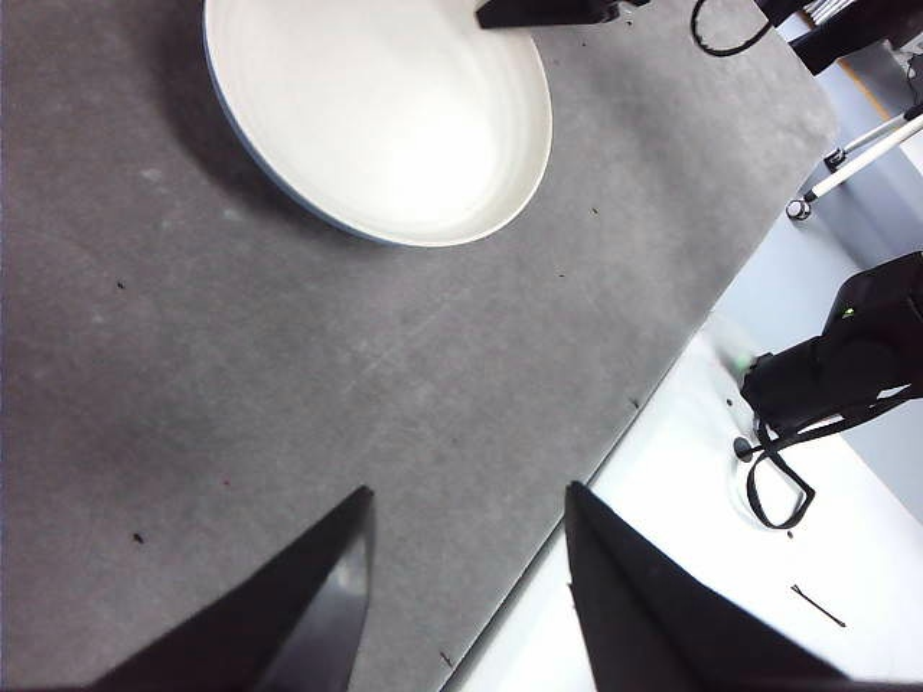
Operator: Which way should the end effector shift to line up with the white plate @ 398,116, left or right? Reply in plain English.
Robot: To bring the tool in line with the white plate @ 398,116, nudge it left.
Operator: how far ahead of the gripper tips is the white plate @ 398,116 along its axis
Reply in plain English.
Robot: The approach depth from the fingertips to the white plate @ 398,116 is about 34.2 cm.
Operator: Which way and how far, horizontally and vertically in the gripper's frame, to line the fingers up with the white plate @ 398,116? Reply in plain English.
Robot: The in-plane displacement from the gripper axis to the white plate @ 398,116 amounts to 4.8 cm left and 6.2 cm up.
